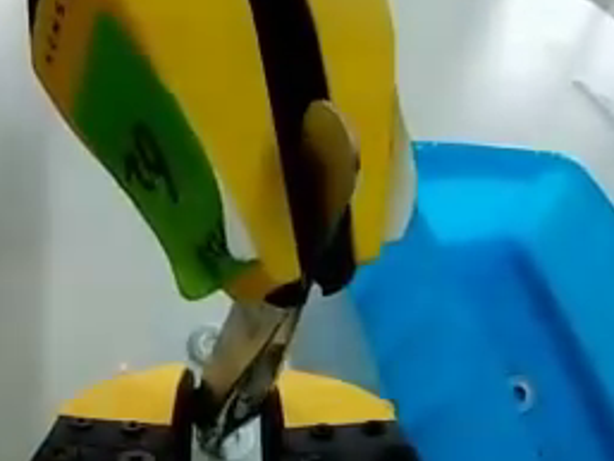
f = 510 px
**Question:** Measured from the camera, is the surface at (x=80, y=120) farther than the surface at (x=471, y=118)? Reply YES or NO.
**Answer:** NO.

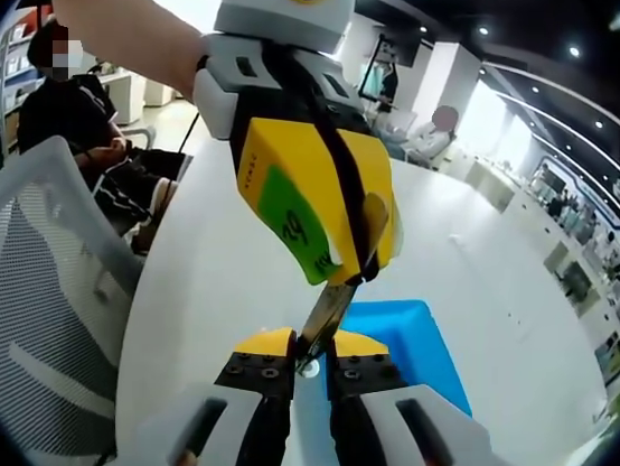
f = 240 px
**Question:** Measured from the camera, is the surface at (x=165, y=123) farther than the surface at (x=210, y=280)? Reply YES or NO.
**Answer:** YES.

